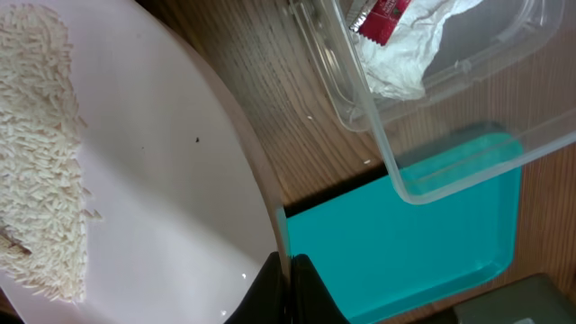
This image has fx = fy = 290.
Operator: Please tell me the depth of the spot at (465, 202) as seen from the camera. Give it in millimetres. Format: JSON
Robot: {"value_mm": 357}
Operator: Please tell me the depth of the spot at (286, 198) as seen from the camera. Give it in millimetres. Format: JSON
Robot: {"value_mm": 306}
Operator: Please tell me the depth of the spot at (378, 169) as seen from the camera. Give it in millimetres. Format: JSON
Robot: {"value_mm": 303}
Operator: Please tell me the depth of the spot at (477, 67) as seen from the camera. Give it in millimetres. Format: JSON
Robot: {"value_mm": 247}
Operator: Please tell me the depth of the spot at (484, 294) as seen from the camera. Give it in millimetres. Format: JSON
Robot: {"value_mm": 514}
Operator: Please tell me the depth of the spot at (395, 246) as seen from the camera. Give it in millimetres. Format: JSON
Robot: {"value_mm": 385}
